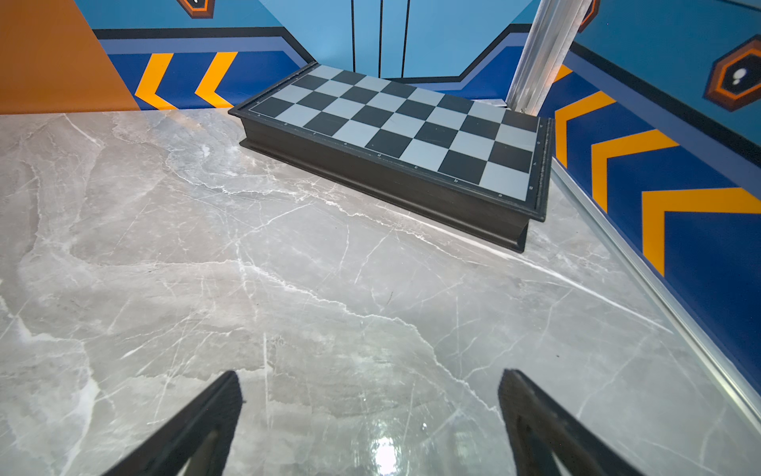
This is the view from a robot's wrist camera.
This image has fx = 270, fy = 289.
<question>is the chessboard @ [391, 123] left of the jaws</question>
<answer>no</answer>
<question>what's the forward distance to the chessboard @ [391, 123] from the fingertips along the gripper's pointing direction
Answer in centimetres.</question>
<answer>23.2 centimetres</answer>
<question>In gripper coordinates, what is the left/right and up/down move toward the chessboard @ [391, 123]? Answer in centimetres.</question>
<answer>right by 1.7 centimetres / up by 5.8 centimetres</answer>
